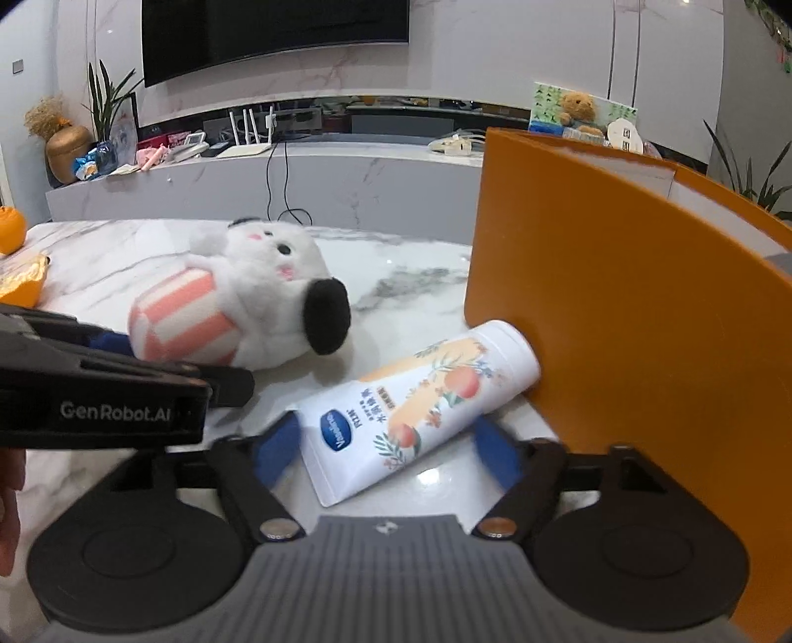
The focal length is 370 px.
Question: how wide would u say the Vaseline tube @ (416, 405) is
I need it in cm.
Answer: 4.1

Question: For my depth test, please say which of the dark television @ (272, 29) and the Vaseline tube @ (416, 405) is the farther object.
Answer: dark television

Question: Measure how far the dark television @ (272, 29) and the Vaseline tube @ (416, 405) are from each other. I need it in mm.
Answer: 1437

